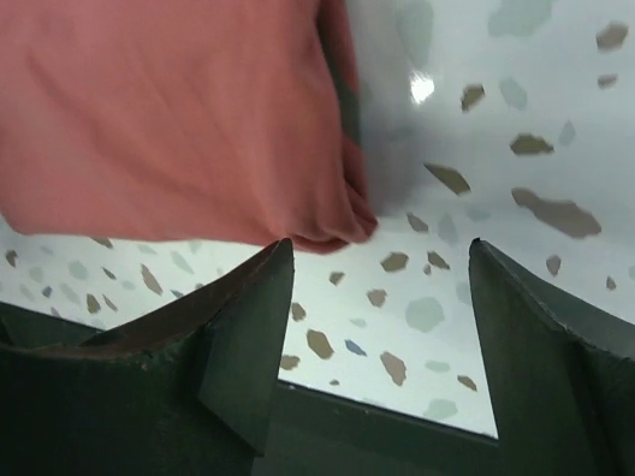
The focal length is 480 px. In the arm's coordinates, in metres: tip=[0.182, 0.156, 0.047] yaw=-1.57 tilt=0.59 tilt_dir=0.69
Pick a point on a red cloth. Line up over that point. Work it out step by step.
Red cloth: pixel (165, 108)
Spot straight below the gripper: (420, 204)
Error right in the picture: about -0.087 m
Error up in the picture: about 0.036 m
Picture right, in the arm's axes = (cos(yaw), sin(yaw)) = (cos(-1.57), sin(-1.57)) = (0.001, -1.000)
Picture up, in the arm's axes = (-sin(yaw), cos(yaw)) = (1.000, 0.001)
Move = error right * picture right + error up * picture up = -0.087 * (0.001, -1.000) + 0.036 * (1.000, 0.001) = (0.036, 0.087) m
New position = tip + move = (0.182, 0.156) + (0.036, 0.087) = (0.218, 0.243) m
Distance to move = sqrt(0.036^2 + 0.087^2) = 0.094 m
Already lined up (within 0.02 m)? 0.094 >= 0.02, so no
